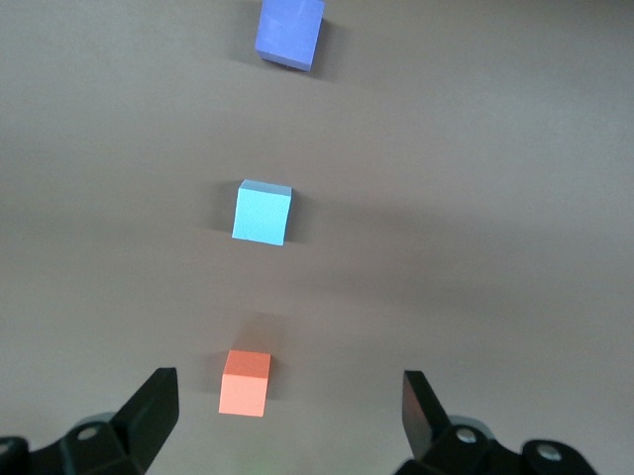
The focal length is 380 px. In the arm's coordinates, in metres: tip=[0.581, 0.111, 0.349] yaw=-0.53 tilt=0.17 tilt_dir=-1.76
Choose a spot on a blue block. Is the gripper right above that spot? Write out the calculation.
Blue block: pixel (289, 22)
Going straight down, the gripper lands at: (292, 210)
Error right in the picture ≈ 0.004 m
Error up in the picture ≈ 0.207 m
Picture right, in the arm's axes = (cos(yaw), sin(yaw)) = (cos(-0.53), sin(-0.53)) = (0.863, -0.506)
Picture up, in the arm's axes = (-sin(yaw), cos(yaw)) = (0.506, 0.863)
Move = error right × picture right + error up × picture up = 0.004 × (0.863, -0.506) + 0.207 × (0.506, 0.863) = (0.108, 0.177) m
Target = tip + move = (0.581, 0.111) + (0.108, 0.177) = (0.689, 0.288) m
Distance to move = √(0.108² + 0.177²) = 0.207 m
Lined up (within 0.02 m)? 0.207 ≥ 0.02, so no
